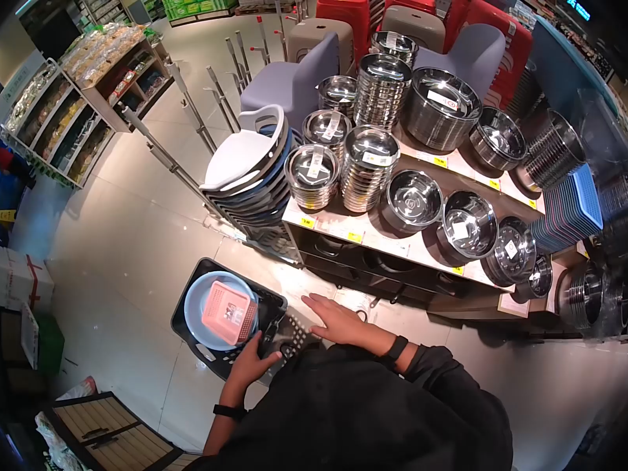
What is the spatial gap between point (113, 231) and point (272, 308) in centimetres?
205.9

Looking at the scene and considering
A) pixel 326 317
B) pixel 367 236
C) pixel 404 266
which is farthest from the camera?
pixel 404 266

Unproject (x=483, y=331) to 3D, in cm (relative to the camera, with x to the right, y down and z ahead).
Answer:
(112.3, 63.3, 121.0)

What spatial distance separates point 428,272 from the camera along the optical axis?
819mm

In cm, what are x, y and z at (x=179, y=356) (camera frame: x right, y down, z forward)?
(-82.6, 75.9, 118.5)

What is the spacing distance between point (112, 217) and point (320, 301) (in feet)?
7.834

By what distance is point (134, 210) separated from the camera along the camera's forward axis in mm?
1973

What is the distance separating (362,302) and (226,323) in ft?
2.495

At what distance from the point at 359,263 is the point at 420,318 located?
57.5 centimetres

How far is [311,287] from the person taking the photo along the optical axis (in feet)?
4.540

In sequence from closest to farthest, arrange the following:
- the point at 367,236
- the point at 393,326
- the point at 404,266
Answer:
the point at 367,236 → the point at 404,266 → the point at 393,326

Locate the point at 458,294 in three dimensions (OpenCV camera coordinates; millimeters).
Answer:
(622, 253, 878)

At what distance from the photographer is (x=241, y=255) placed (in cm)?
142.5

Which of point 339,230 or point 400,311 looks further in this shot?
point 400,311

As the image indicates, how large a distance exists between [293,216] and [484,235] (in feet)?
1.825

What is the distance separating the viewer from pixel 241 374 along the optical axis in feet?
1.375

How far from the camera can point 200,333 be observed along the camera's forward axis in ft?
2.750

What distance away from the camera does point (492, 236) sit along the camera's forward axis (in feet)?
1.764

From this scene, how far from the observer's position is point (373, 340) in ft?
1.415

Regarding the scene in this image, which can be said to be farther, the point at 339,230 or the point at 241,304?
the point at 241,304

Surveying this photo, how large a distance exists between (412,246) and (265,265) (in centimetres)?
96.2

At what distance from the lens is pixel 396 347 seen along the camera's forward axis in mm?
403

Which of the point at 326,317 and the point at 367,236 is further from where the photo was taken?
the point at 367,236
